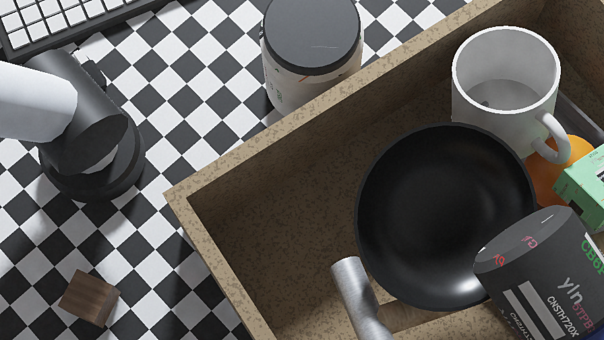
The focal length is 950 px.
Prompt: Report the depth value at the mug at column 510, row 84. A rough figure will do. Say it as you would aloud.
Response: eighty-four centimetres

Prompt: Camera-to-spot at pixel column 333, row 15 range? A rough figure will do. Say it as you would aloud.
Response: seventy-eight centimetres

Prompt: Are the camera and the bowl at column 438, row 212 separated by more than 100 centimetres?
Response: nope

